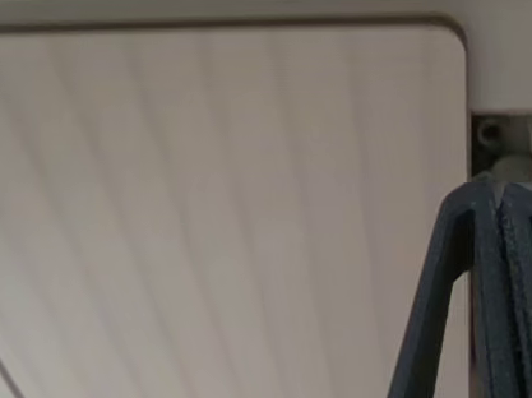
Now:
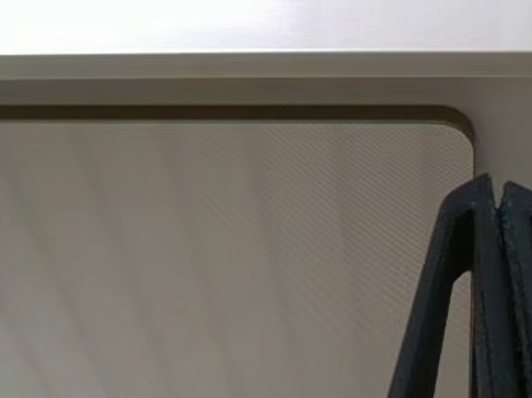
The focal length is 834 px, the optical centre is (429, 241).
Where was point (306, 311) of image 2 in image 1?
[323, 209]
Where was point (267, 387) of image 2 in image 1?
[289, 285]
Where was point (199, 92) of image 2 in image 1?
[232, 3]
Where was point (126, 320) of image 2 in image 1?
[166, 222]
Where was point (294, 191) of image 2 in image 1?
[312, 93]
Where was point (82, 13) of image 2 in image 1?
out of view
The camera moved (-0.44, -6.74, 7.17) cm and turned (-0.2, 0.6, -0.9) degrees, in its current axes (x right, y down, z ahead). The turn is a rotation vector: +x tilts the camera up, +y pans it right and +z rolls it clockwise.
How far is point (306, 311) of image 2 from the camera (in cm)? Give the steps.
In image 1: (323, 209)
Lens distortion: small
Without the rotation = (323, 209) rotated by (0.2, -0.6, 0.9) degrees = (315, 204)
Disparity in y = 204 − 311 = -107 px
Pixels from centre = 204 − 241 = -37 px
Depth = (focal length × move down − pixels from centre × move ahead) ÷ disparity = (834 × (-6.74) − (-37) × 7.17) ÷ (-107) = (-5621.16 − (-265.29)) ÷ (-107) = -5355.87 ÷ (-107) = 50.1 cm
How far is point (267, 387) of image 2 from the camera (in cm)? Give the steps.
In image 1: (289, 285)
Lens distortion: small
Without the rotation = (289, 285) rotated by (0.2, -0.6, 0.9) degrees = (279, 280)
Disparity in y = 280 − 387 = -107 px
Pixels from centre = 280 − 241 = 39 px
Depth = (focal length × move down − pixels from centre × move ahead) ÷ disparity = (834 × (-6.74) − 39 × 7.17) ÷ (-107) = (-5621.16 − 279.63) ÷ (-107) = -5900.79 ÷ (-107) = 55.1 cm
